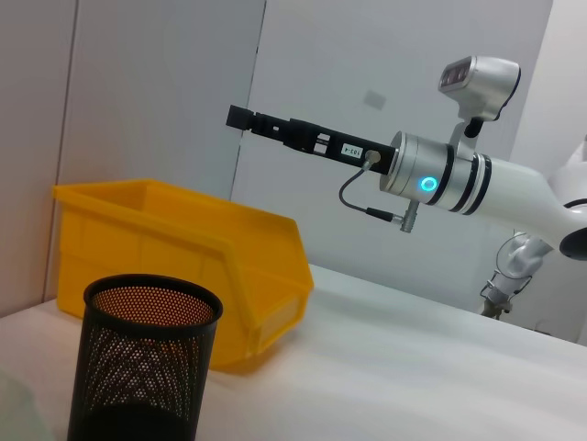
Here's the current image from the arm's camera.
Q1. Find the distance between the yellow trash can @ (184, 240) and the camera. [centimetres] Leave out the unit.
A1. 46.5

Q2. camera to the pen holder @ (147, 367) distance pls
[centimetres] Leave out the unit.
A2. 31.8

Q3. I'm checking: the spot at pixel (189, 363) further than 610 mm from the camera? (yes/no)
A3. no

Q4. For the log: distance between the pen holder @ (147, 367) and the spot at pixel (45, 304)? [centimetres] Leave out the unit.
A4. 28.7

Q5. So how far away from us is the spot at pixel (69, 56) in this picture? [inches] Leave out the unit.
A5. 20.0

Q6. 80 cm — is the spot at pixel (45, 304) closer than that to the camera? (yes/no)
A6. yes

